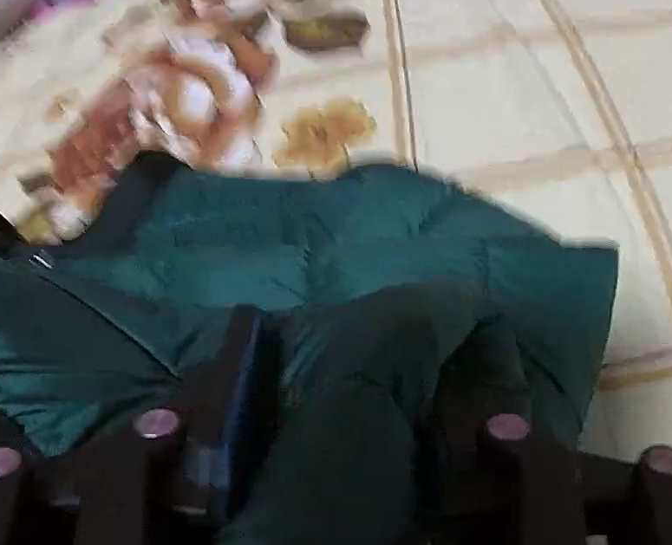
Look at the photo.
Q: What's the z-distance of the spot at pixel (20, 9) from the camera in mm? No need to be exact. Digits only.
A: 538
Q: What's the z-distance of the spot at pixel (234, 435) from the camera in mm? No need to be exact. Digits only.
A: 79
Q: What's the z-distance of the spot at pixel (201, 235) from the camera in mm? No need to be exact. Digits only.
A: 212
